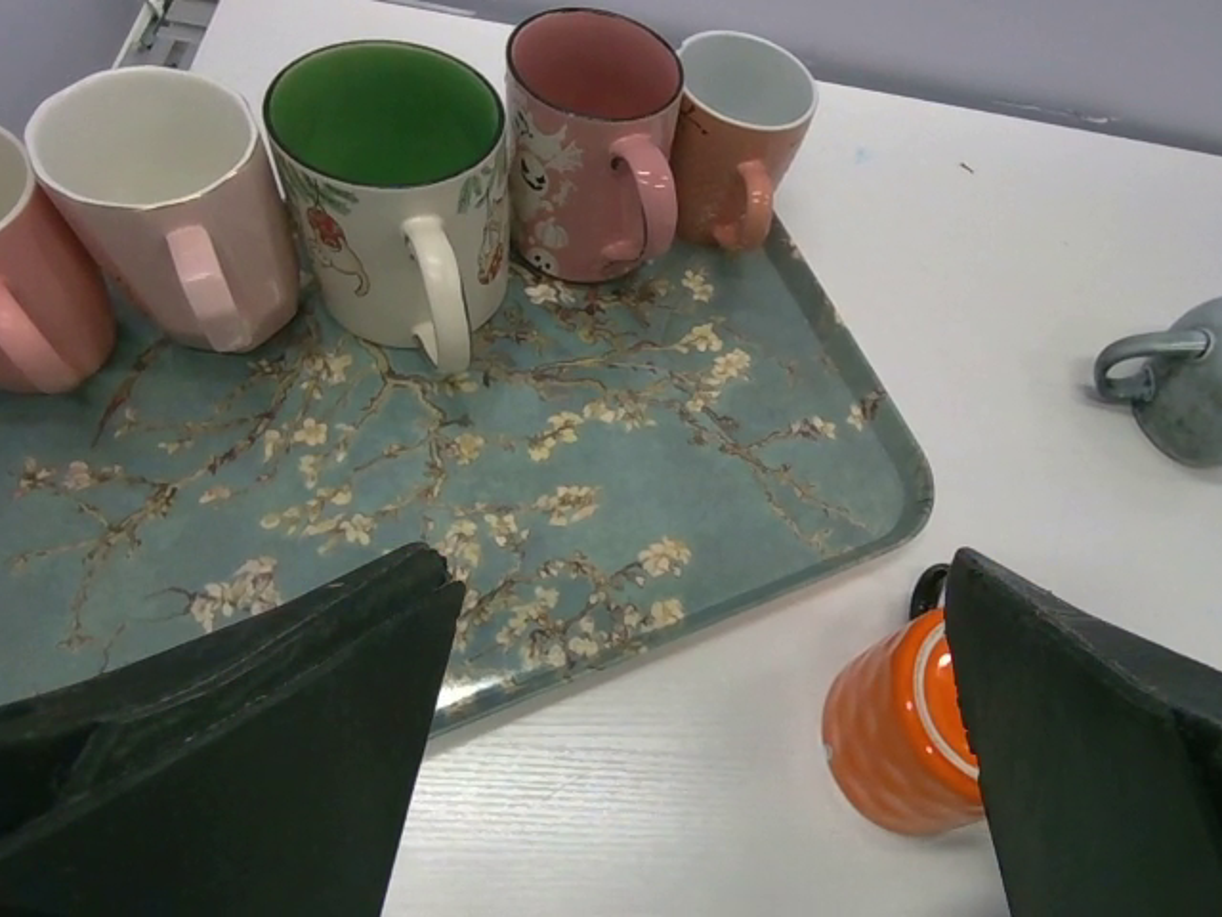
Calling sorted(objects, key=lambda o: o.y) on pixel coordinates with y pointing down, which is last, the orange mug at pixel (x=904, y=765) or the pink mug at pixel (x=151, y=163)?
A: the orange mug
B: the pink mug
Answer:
A
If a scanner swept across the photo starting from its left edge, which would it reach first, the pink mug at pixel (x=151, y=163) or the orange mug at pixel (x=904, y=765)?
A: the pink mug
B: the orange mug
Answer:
A
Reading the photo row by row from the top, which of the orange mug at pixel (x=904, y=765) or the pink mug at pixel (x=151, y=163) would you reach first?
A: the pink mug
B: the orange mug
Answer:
A
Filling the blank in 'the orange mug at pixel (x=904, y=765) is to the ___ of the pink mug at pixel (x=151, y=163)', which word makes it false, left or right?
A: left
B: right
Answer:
A
